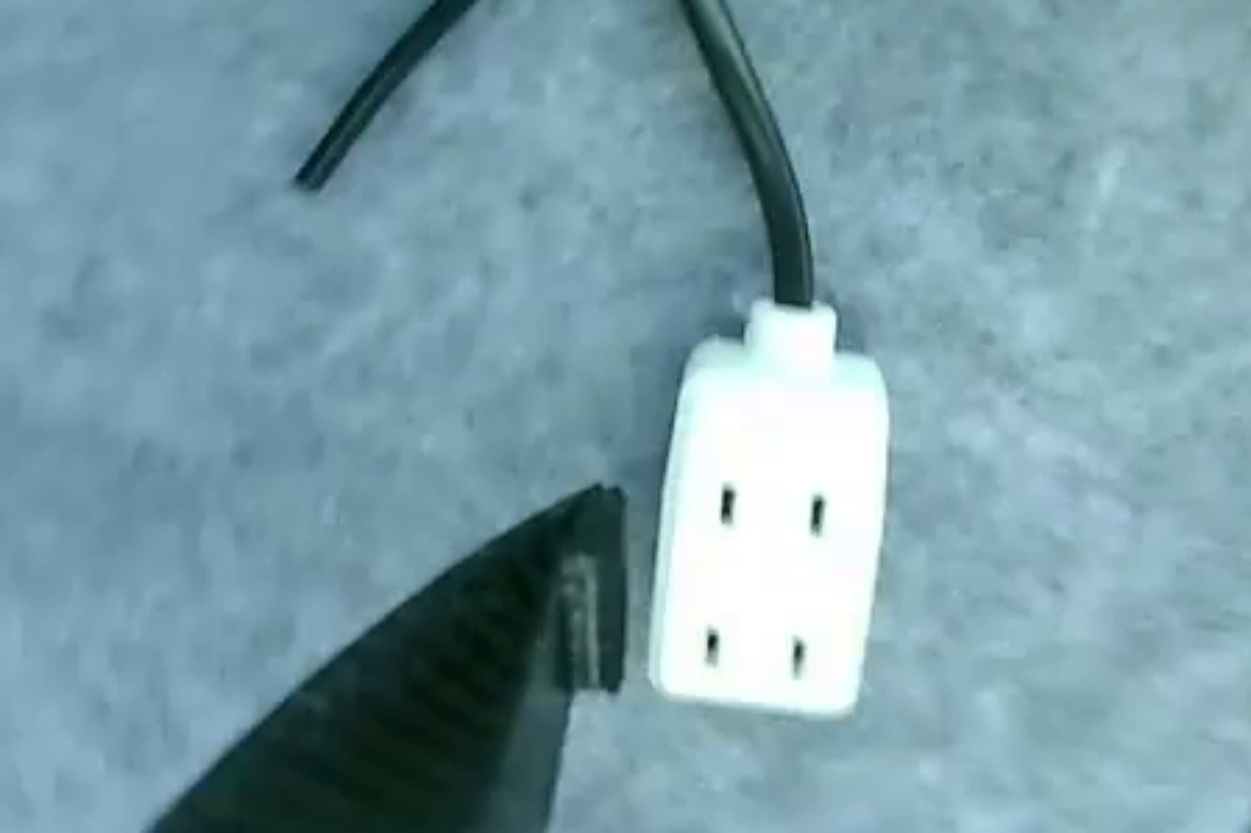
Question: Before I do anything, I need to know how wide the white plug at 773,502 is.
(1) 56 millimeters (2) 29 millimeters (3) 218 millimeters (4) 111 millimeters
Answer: (2)

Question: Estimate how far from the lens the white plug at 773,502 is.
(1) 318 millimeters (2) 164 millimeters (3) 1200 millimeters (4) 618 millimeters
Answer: (2)

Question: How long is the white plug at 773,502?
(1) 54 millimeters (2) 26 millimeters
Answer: (1)

